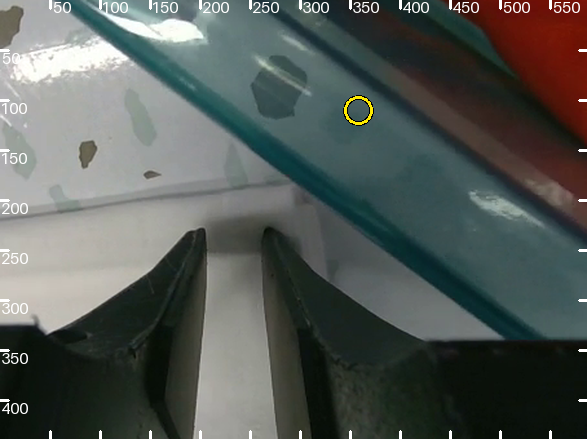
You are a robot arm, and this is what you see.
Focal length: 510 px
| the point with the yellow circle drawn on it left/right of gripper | Right |
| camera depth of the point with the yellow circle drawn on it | 0.052 meters |
